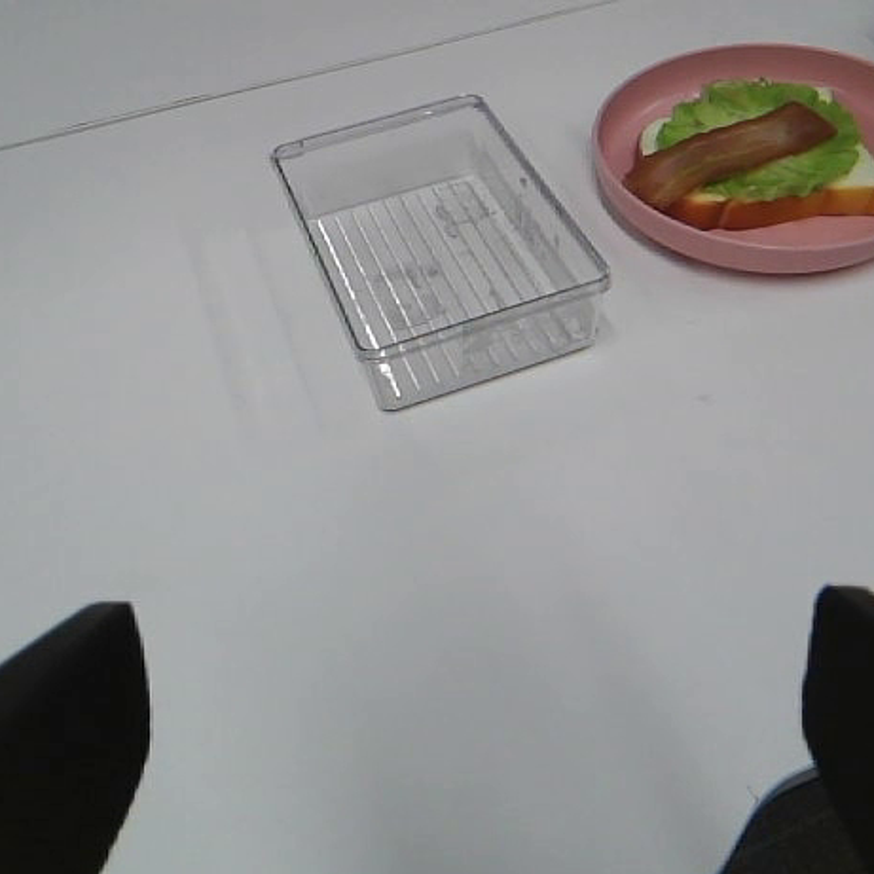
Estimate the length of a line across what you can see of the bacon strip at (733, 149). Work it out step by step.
Physical size ≈ 12.3 cm
Opposite edges: (632, 192), (817, 114)
Size in the image = sqrt((817 - 632)^2 + (192 - 114)^2) = 201 px
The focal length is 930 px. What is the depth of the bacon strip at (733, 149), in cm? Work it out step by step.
Depth = focal length * physical size / size in the image = 930 * 12.3 / 201 = 56.9 cm
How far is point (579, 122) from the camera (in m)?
0.638
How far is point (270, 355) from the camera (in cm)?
51.0
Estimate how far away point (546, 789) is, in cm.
35.0
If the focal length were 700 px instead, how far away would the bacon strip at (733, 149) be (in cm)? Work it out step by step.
Depth = focal length * physical size / size in the image = 700 * 12.3 / 201 = 42.8 cm
